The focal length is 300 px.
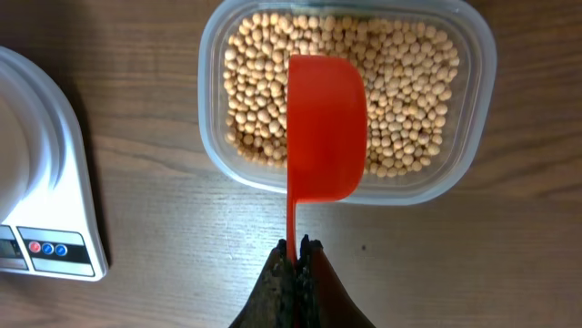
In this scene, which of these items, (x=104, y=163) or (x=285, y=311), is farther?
(x=104, y=163)

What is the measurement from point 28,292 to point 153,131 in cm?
25.2

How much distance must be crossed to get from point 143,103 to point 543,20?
309 millimetres

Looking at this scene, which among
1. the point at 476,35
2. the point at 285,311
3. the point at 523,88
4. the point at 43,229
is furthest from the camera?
the point at 43,229

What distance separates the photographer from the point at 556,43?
0.206 metres

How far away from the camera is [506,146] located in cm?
22.9

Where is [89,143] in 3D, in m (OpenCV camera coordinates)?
(-0.181, -0.017, 0.267)

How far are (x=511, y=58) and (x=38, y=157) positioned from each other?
367 mm

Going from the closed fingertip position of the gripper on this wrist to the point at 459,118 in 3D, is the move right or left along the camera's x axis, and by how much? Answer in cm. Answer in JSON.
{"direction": "right", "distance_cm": 9.8}

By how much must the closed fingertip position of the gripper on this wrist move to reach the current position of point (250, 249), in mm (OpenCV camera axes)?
(-36, 47, 186)

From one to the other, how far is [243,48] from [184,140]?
11.3 centimetres

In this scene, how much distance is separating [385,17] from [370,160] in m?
0.086

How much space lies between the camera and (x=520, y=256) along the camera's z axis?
0.253 m

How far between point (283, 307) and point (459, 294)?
0.904ft

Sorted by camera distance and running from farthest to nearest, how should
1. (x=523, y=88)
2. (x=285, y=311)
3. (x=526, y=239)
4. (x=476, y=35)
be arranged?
(x=526, y=239) → (x=523, y=88) → (x=476, y=35) → (x=285, y=311)

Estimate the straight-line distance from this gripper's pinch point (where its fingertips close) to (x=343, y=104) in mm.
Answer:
57

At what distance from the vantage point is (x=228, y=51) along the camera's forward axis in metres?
0.174

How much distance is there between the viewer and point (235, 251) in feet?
0.928

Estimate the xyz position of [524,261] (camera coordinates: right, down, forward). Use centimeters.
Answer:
(20.6, 8.7, 25.5)

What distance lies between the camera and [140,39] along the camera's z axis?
9.30 inches

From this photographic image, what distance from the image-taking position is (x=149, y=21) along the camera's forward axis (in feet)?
0.760

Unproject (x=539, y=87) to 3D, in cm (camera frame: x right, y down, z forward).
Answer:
(18.5, -5.5, 21.5)

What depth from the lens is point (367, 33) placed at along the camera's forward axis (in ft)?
0.562

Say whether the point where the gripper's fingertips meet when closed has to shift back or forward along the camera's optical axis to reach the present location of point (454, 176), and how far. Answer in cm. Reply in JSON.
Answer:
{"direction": "forward", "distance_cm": 7.3}

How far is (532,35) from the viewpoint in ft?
0.678

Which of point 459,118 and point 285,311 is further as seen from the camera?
point 459,118
